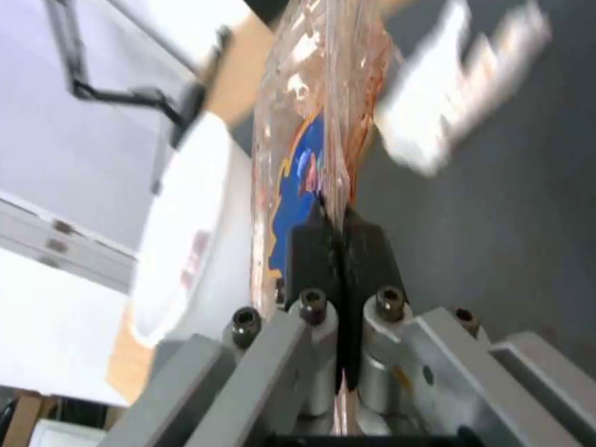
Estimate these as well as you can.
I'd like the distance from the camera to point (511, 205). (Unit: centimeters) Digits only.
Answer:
24.9
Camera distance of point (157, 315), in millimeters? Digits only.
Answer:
463
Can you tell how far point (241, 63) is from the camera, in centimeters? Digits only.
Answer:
87.6
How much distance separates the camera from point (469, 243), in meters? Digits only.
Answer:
0.264
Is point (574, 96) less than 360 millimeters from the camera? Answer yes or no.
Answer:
yes
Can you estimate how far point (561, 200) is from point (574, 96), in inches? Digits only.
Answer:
2.5
